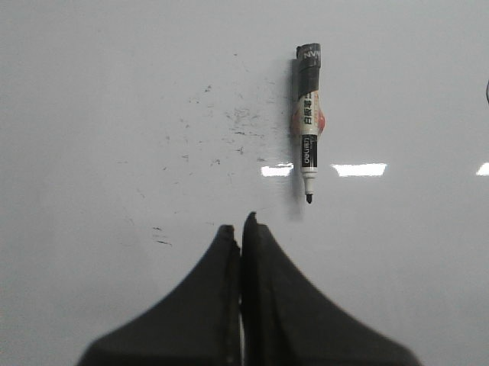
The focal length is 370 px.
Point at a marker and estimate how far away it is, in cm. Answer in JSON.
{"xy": [309, 114], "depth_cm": 32.1}
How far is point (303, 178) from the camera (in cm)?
32.4
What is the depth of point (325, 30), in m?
0.355
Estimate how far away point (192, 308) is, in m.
0.072
